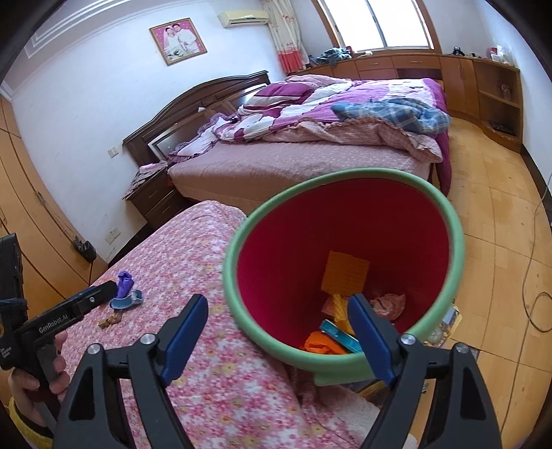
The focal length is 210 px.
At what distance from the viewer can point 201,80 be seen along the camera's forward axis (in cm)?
186.0

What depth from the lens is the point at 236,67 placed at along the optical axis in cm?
207.4

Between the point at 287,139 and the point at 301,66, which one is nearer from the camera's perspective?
the point at 287,139

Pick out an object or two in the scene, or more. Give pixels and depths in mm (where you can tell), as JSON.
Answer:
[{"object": "orange sheet", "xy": [345, 276], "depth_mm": 364}, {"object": "teal packet", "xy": [340, 335], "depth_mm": 313}, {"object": "pink crumpled wrapper", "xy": [390, 302], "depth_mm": 328}, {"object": "cable", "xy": [524, 283]}, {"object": "large bed", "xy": [276, 162], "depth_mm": 767}, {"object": "purple wrapper", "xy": [124, 282], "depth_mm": 311}]

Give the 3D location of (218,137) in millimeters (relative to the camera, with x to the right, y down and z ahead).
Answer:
(-538, -939, 1745)

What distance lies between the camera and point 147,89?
1492mm

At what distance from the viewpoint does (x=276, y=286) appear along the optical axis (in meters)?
0.309

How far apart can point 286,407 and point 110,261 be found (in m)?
2.366

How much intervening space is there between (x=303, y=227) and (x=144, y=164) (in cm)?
211.5

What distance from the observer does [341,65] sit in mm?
2054

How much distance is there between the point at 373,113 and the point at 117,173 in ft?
7.125

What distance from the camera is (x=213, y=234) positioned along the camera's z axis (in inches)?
13.32

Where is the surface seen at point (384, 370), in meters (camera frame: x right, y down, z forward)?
(0.042, 0.051, 0.063)

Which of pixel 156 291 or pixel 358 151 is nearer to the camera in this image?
pixel 156 291

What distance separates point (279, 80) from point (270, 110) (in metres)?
1.955

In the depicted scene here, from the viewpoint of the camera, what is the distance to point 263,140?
1060 mm

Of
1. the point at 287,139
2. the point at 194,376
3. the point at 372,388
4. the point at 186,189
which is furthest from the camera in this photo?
the point at 186,189

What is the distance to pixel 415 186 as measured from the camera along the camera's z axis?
0.197 m
